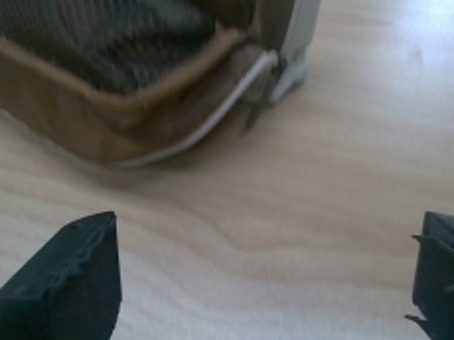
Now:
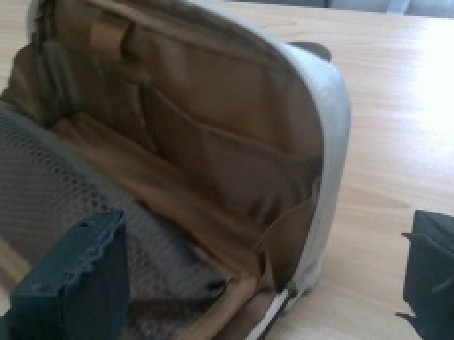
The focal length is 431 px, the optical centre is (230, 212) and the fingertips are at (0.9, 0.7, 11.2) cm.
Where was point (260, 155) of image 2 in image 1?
out of view
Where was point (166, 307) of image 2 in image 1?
[155, 50]
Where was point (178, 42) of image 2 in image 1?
out of view
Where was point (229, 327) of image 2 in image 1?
[219, 71]
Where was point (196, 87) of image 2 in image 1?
out of view
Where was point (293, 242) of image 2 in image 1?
[282, 0]
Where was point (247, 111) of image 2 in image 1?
out of view
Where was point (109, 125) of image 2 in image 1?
out of view
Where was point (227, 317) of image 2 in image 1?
[217, 56]
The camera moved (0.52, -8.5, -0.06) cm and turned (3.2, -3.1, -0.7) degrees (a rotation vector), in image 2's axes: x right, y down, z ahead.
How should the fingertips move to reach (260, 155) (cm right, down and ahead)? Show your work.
In image 1: out of view, so can't triangulate
Depth by eye ≈ 19.9 cm
Right of the camera = (x − centre x) × depth / focal length = (260 − 230) × 19.9 / 431 = 1.4 cm
Down from the camera = (y − centre y) × depth / focal length = (155 − 212) × 19.9 / 431 = -2.6 cm
Offset = (right, down, depth) − fingertips = (1.4, -2.6, 19.9) − (0.9, 0.7, 11.2) = (0.5, -3.3, 8.7) cm
Between the fingers? no
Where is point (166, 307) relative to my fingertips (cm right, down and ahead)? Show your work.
In image 1: (155, 50)
Lens distortion: small
With the camera's turn undone = (155, 50) rotated by (-3.2, 3.1, 0.7) degrees = (182, 77)
Disparity in y = 77 − 307 = -230 px
Pixels from centre = 77 − 212 = -135 px
Depth = (focal length × move down − pixels from centre × move ahead) / disparity = (431 × (-8.5) − (-135) × (-0.06)) / (-230) = (-3663.5 − 8.1) / (-230) = -3671.6 / (-230) = 16.0 cm
Right of the camera = (x − centre x) × depth / focal length = (166 − 230) × 16.0 / 431 = -2.4 cm
Down from the camera = (y − centre y) × depth / focal length = (307 − 212) × 16.0 / 431 = 3.5 cm
Offset = (right, down, depth) − fingertips = (-2.4, 3.5, 16.0) − (0.9, 0.7, 11.2) = (-3.3, 2.8, 4.8) cm
Between the fingers? no
